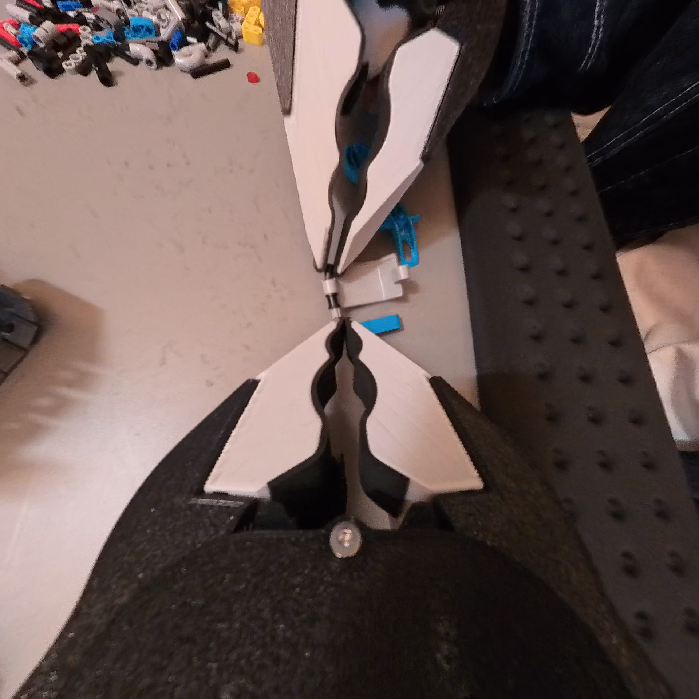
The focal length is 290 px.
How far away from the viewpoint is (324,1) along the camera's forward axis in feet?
0.348

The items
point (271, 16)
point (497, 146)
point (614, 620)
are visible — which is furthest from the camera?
point (497, 146)

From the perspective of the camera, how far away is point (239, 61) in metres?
0.224

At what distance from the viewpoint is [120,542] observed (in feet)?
0.178

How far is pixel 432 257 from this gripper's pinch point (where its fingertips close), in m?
0.081

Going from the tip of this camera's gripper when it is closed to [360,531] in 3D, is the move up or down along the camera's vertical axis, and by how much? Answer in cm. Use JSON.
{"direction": "down", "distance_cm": 4.8}

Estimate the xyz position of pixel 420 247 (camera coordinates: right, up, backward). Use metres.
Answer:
(0.047, 0.067, -0.193)

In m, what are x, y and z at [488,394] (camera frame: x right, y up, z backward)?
(0.075, -0.024, -0.160)

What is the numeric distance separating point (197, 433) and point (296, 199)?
6.58 inches

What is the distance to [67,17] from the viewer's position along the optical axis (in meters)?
0.207

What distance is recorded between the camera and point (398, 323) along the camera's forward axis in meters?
0.166

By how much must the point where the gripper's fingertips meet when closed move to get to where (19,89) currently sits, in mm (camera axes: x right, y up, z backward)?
(-213, 154, -37)

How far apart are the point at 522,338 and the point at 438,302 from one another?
5.0 centimetres

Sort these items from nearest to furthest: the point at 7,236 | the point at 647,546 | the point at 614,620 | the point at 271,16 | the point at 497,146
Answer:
the point at 614,620
the point at 271,16
the point at 647,546
the point at 7,236
the point at 497,146

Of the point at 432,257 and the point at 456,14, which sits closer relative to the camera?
the point at 456,14

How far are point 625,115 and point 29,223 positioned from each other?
0.391 metres

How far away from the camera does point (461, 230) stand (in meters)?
0.197

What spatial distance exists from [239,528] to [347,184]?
0.680 ft

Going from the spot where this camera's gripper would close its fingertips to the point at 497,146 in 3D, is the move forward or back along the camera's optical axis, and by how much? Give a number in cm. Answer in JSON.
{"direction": "forward", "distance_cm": 5.0}

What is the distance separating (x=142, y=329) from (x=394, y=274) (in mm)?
140

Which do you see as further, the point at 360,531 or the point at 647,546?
the point at 647,546

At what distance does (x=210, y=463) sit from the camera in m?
0.068

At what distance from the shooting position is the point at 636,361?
0.535 feet

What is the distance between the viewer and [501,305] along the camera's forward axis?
16.7 cm

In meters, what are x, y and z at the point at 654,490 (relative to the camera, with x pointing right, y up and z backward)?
(0.146, -0.068, -0.141)

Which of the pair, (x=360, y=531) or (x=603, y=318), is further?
(x=603, y=318)

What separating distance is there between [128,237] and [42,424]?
0.345ft
